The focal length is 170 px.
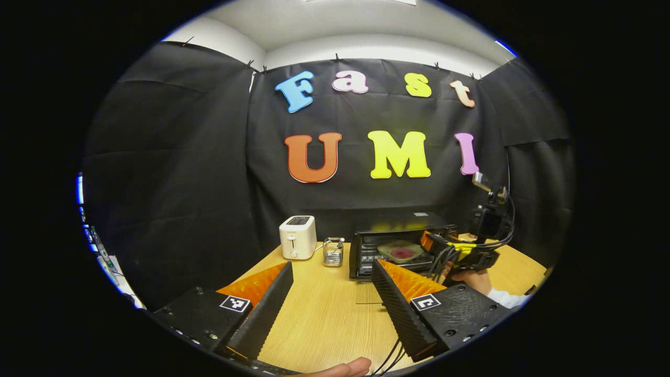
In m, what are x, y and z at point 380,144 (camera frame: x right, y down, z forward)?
(0.241, -0.275, 0.792)

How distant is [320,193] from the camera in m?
0.825

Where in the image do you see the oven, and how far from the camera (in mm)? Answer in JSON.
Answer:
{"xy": [393, 222], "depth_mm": 479}

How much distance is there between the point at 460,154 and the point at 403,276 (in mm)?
950

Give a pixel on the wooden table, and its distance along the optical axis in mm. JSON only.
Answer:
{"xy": [324, 314], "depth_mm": 294}

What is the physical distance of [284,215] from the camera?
2.813 ft

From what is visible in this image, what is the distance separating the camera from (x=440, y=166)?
74.0cm

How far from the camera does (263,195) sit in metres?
0.875

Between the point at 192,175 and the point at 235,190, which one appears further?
the point at 235,190

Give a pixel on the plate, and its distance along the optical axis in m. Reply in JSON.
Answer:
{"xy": [401, 251], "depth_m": 0.499}

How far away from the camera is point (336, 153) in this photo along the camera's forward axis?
81.8cm

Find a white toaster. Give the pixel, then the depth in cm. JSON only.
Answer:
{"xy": [297, 237], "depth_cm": 56.2}

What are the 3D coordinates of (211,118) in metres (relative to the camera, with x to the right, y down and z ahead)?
(-0.567, -0.392, 0.557)

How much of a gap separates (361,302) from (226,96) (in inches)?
43.96

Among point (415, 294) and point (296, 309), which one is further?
point (296, 309)

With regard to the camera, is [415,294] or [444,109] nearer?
[415,294]

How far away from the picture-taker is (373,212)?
78.4cm

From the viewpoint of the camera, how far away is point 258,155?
81.7 cm

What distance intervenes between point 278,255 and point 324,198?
1.241ft

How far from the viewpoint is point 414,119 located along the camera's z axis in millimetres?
777

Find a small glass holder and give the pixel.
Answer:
(333, 251)

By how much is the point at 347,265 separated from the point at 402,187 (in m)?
0.489
